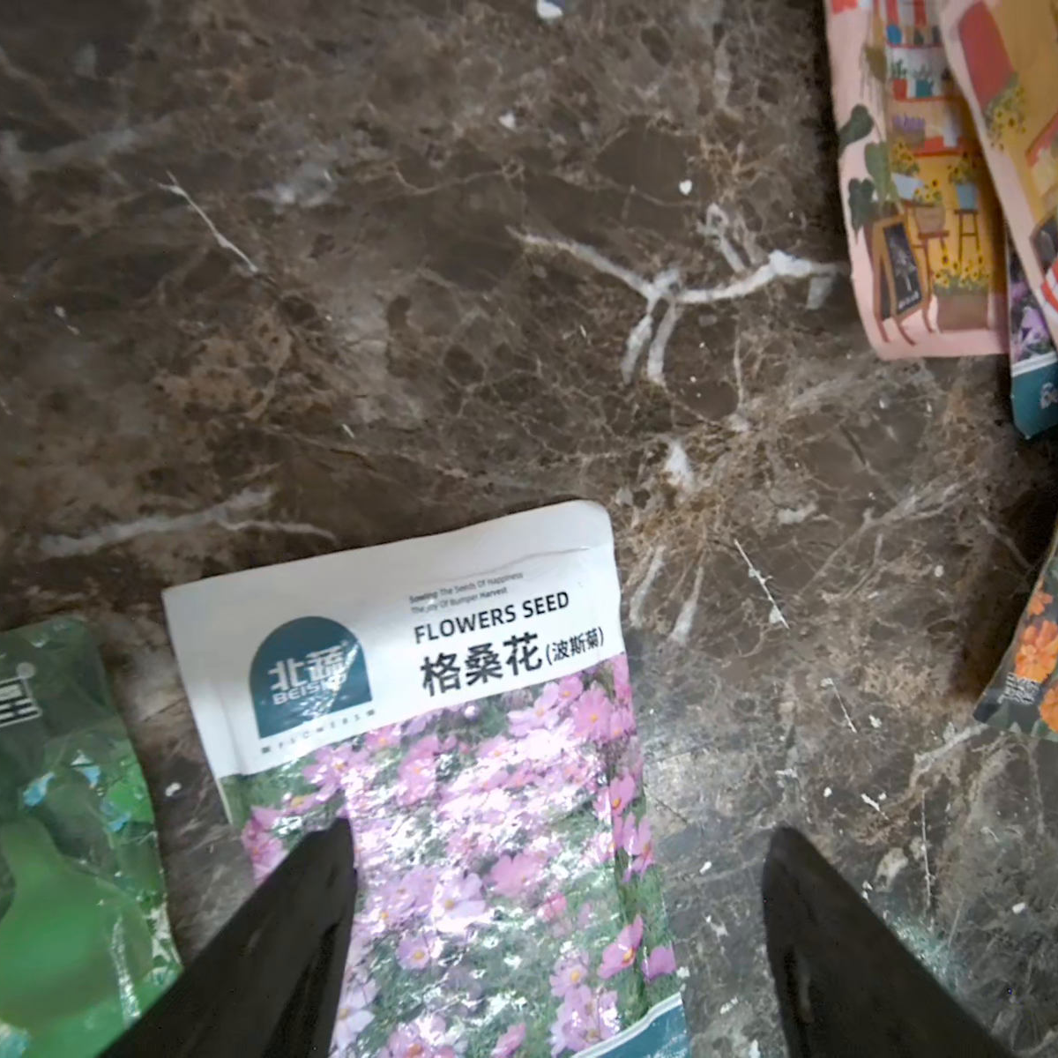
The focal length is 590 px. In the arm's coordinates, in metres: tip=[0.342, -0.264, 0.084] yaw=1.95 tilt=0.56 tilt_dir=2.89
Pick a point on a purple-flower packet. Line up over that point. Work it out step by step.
Purple-flower packet: pixel (408, 681)
Where the gripper would land: (466, 727)
Offset right in the image ≈ -0.015 m
Offset up in the image ≈ 0.013 m
Image right, in the arm's axes = (cos(yaw), sin(yaw)) = (cos(1.95), sin(1.95)) = (-0.370, 0.929)
Image up, in the arm's axes = (-sin(yaw), cos(yaw)) = (-0.929, -0.370)
Move = offset right * image right + offset up * image up = -0.015 * (-0.370, 0.929) + 0.013 * (-0.929, -0.370) = (-0.007, -0.019) m
New position = tip + move = (0.342, -0.264) + (-0.007, -0.019) = (0.335, -0.283) m
Length of the move = sqrt((-0.007)^2 + (-0.019)^2) = 0.02025 m
Lined up already (within 0.02 m)? 0.02025 >= 0.02, so no
